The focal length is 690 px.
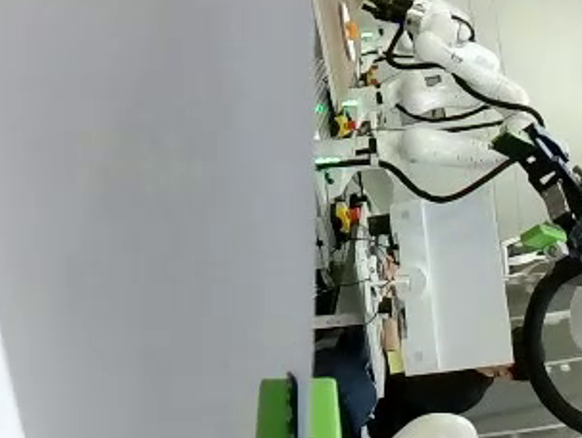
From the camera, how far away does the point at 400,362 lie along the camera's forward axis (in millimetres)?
2422

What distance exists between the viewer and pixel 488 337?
2309 mm

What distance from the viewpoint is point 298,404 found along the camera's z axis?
13.2 cm

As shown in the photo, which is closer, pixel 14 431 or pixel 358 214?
pixel 14 431

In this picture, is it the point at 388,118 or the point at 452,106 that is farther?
the point at 388,118

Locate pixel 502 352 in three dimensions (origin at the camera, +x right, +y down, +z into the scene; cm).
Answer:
(73.9, 46.4, 231.2)

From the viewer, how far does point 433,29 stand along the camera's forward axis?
2.186 m

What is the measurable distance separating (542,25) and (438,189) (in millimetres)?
3225

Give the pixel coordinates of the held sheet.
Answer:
(127, 156)

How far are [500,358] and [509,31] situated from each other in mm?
3322

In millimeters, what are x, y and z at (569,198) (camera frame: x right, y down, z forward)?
(242, -18, 569)

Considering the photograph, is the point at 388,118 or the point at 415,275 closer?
the point at 415,275

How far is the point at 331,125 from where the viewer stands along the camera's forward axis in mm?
2647

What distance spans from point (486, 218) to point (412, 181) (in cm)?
29.4

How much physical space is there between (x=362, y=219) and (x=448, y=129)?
473 millimetres

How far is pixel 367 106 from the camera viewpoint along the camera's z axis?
2.924 meters

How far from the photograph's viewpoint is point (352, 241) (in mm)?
2490

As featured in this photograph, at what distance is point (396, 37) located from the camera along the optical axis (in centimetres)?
229.4
